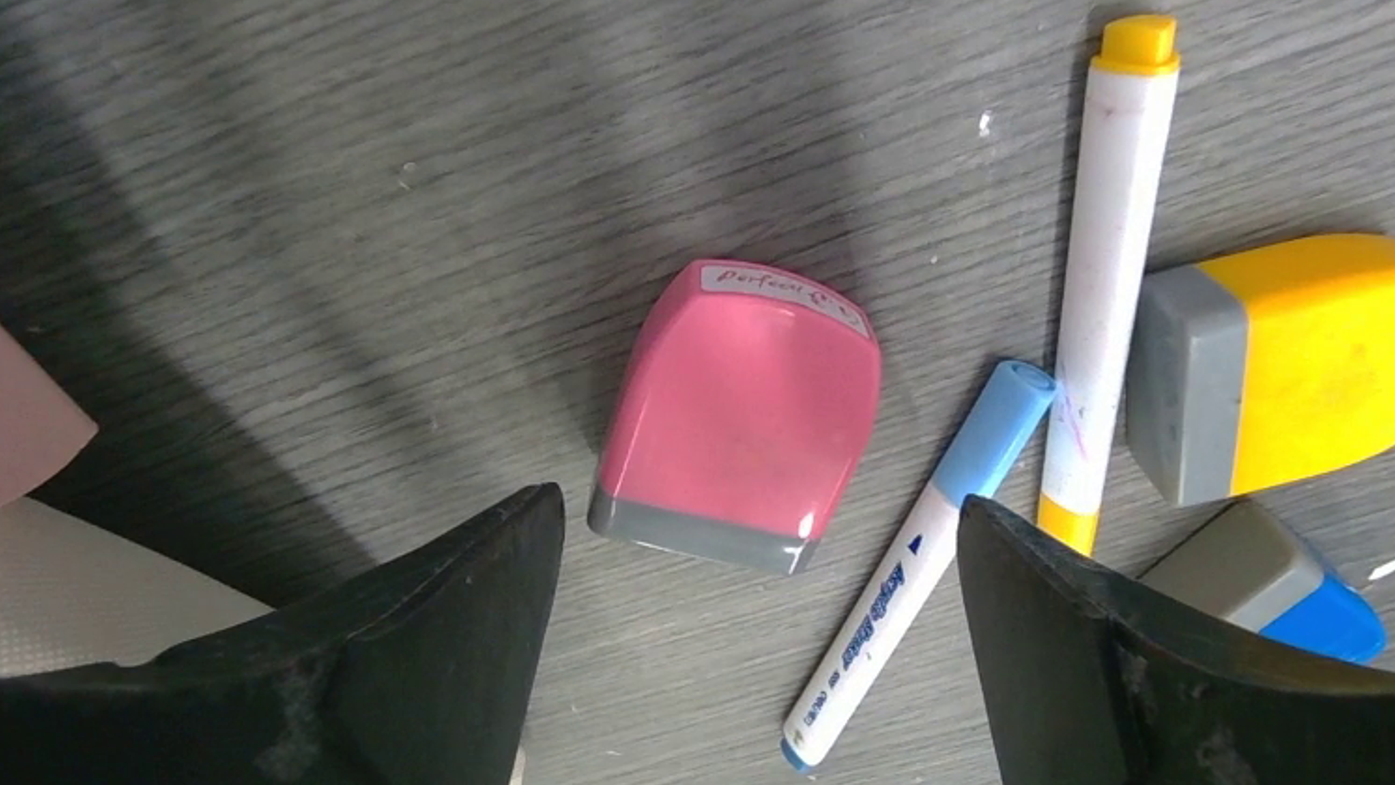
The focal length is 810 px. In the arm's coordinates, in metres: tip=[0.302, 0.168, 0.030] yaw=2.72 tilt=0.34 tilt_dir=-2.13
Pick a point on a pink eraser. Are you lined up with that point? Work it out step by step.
Pink eraser: at (743, 419)
Spot straight below the gripper: (754, 512)
Offset right in the image ≈ -0.002 m
Offset up in the image ≈ 0.021 m
Image right, in the arm's axes = (cos(yaw), sin(yaw)) = (cos(2.72), sin(2.72)) = (-0.912, 0.409)
Image up, in the arm's axes = (-sin(yaw), cos(yaw)) = (-0.409, -0.912)
Move = offset right * image right + offset up * image up = -0.002 * (-0.912, 0.409) + 0.021 * (-0.409, -0.912) = (-0.007, -0.020) m
New position = tip + move = (0.302, 0.168) + (-0.007, -0.020) = (0.295, 0.148) m
Length of the move = sqrt((-0.007)^2 + (-0.020)^2) = 0.021 m
Lined up (within 0.02 m)? 0.021 >= 0.02, so no
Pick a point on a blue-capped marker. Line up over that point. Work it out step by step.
Blue-capped marker: at (919, 569)
Spot straight below the gripper: (754, 512)
Offset right in the image ≈ 0.035 m
Offset up in the image ≈ -0.025 m
Image right, in the arm's axes = (cos(yaw), sin(yaw)) = (cos(2.72), sin(2.72)) = (-0.912, 0.409)
Image up, in the arm's axes = (-sin(yaw), cos(yaw)) = (-0.409, -0.912)
Move = offset right * image right + offset up * image up = 0.035 * (-0.912, 0.409) + (-0.025) * (-0.409, -0.912) = (-0.022, 0.037) m
New position = tip + move = (0.302, 0.168) + (-0.022, 0.037) = (0.280, 0.205) m
Length of the move = sqrt((-0.022)^2 + 0.037^2) = 0.043 m
Lined up to begin with (within 0.02 m)? 0.043 >= 0.02, so no
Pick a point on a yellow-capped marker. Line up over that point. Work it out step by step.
Yellow-capped marker: at (1111, 268)
Spot straight below the gripper: (754, 512)
Offset right in the image ≈ 0.060 m
Offset up in the image ≈ 0.044 m
Image right, in the arm's axes = (cos(yaw), sin(yaw)) = (cos(2.72), sin(2.72)) = (-0.912, 0.409)
Image up, in the arm's axes = (-sin(yaw), cos(yaw)) = (-0.409, -0.912)
Move = offset right * image right + offset up * image up = 0.060 * (-0.912, 0.409) + 0.044 * (-0.409, -0.912) = (-0.073, -0.016) m
New position = tip + move = (0.302, 0.168) + (-0.073, -0.016) = (0.229, 0.152) m
Length of the move = sqrt((-0.073)^2 + (-0.016)^2) = 0.075 m
Lined up to begin with (within 0.02 m)? 0.075 >= 0.02, so no
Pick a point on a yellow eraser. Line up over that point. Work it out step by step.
Yellow eraser: at (1302, 354)
Spot straight below the gripper: (754, 512)
Offset right in the image ≈ 0.093 m
Offset up in the image ≈ 0.032 m
Image right, in the arm's axes = (cos(yaw), sin(yaw)) = (cos(2.72), sin(2.72)) = (-0.912, 0.409)
Image up, in the arm's axes = (-sin(yaw), cos(yaw)) = (-0.409, -0.912)
Move = offset right * image right + offset up * image up = 0.093 * (-0.912, 0.409) + 0.032 * (-0.409, -0.912) = (-0.098, 0.009) m
New position = tip + move = (0.302, 0.168) + (-0.098, 0.009) = (0.204, 0.177) m
Length of the move = sqrt((-0.098)^2 + 0.009^2) = 0.098 m
Lined up to begin with (within 0.02 m)? 0.098 >= 0.02, so no
